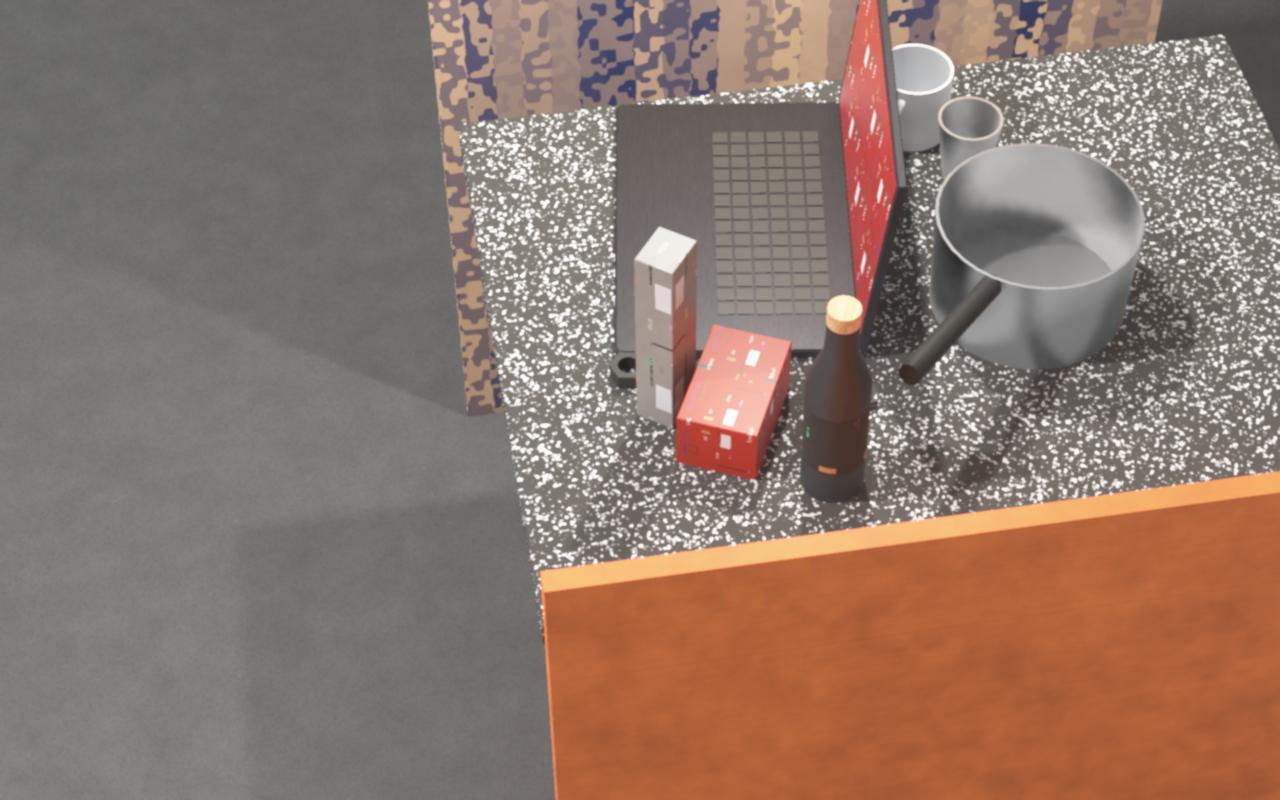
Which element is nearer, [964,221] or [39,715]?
[964,221]

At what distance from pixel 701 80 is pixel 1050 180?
0.585 metres

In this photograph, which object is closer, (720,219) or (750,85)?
(720,219)

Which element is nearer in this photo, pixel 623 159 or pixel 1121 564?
pixel 1121 564

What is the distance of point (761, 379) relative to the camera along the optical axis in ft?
7.498

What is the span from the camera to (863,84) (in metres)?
2.448

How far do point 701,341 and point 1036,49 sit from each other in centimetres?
78.6

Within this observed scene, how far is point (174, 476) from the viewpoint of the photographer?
3216 mm

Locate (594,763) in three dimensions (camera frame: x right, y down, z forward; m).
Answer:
(-0.038, 0.304, 2.049)

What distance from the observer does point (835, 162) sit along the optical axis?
100.51 inches

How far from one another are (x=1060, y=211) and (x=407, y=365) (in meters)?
1.153

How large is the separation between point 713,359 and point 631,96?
68.1 cm

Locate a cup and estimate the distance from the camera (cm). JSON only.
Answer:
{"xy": [967, 130], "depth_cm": 254.3}

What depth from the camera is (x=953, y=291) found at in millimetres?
2357

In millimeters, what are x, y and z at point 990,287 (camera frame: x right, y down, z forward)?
(327, -105, 2288)

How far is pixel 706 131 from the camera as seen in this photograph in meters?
2.586

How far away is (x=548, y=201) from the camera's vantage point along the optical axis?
2536 millimetres

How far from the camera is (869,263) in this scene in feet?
7.698
